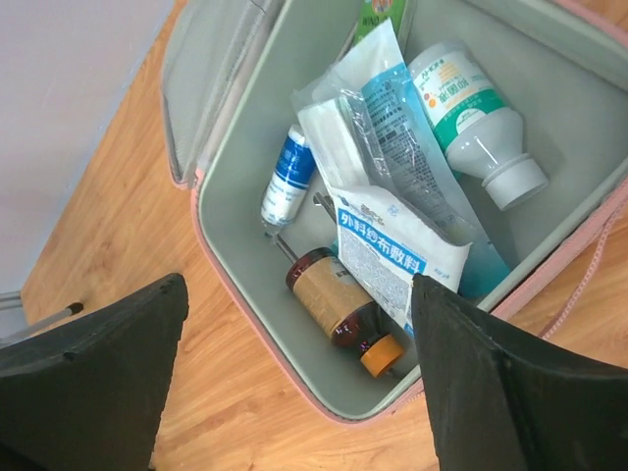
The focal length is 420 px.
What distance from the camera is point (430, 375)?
12.0cm

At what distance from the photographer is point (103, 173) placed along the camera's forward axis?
0.630 metres

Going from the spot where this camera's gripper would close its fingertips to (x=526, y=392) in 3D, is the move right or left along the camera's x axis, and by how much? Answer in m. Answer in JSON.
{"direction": "right", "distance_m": 0.040}

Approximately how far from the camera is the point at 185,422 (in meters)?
0.526

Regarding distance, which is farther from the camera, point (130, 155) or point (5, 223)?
point (5, 223)

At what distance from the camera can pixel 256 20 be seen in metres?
0.273

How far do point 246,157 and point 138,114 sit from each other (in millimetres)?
291

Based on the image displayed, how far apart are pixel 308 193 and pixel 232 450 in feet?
1.021

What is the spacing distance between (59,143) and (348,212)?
1.766ft

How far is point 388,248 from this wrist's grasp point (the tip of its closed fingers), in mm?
110

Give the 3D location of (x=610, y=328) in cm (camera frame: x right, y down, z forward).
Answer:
(16.7, 5.2, 23.6)

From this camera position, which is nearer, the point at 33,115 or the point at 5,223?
the point at 33,115

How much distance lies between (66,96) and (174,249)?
0.250 m

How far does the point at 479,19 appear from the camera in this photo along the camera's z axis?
0.862 feet

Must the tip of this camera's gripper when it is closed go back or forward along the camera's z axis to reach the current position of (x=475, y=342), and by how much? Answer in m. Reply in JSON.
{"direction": "back", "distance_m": 0.063}

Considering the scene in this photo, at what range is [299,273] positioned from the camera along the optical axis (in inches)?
12.47

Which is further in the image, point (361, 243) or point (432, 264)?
point (361, 243)

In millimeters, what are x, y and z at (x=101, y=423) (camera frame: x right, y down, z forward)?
(-46, 41, 90)

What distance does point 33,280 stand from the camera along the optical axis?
0.872 m

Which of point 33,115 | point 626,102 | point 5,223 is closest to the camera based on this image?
point 626,102

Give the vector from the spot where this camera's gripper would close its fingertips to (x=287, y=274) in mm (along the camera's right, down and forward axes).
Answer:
(-14, 13, 176)

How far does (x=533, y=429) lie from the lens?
0.063 metres

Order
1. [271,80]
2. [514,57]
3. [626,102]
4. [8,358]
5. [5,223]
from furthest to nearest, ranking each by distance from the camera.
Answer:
1. [5,223]
2. [271,80]
3. [514,57]
4. [626,102]
5. [8,358]

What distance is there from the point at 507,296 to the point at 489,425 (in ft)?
0.418

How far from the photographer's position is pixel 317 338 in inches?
12.31

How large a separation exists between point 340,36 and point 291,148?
0.295ft

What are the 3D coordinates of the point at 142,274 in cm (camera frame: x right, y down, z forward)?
(-23.4, 5.3, 57.3)
